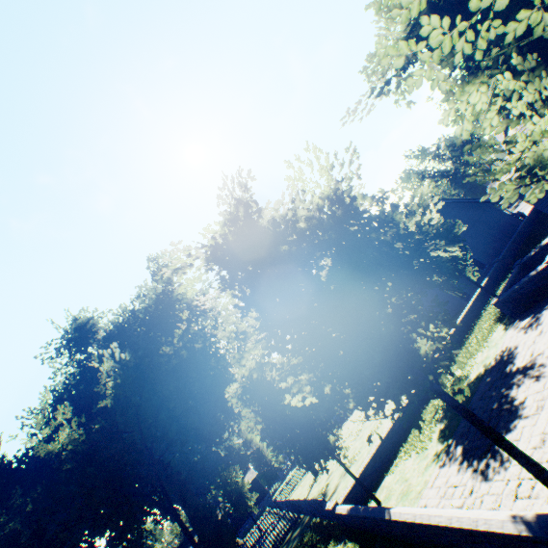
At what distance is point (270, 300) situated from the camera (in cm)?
648

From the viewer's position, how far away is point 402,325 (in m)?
5.90

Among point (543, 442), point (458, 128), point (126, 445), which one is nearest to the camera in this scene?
point (458, 128)

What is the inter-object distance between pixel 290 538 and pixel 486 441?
1870 cm

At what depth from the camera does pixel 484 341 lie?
15337 mm

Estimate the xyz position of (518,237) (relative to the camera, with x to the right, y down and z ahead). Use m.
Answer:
(19.28, -2.96, 24.90)

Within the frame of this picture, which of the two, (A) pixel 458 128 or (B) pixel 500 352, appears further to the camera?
(B) pixel 500 352

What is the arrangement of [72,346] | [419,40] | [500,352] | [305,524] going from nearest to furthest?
[419,40]
[500,352]
[305,524]
[72,346]

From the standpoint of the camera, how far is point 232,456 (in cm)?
7462

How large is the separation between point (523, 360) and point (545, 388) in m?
2.49

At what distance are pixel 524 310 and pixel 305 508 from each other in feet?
56.6

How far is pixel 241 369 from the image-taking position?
49.0ft

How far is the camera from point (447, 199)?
29458 millimetres

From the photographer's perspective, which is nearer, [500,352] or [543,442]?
[543,442]

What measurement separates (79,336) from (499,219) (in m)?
48.0

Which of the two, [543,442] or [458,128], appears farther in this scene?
[543,442]

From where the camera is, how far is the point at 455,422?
38.8ft

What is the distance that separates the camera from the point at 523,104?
2811mm

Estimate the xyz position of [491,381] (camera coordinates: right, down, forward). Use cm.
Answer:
(782, 386, 1155)

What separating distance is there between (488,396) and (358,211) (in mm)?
9023

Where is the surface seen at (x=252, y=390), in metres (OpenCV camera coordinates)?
(-0.98, 5.16, 13.93)

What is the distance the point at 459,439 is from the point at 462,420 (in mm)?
1066

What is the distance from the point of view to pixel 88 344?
38630 mm
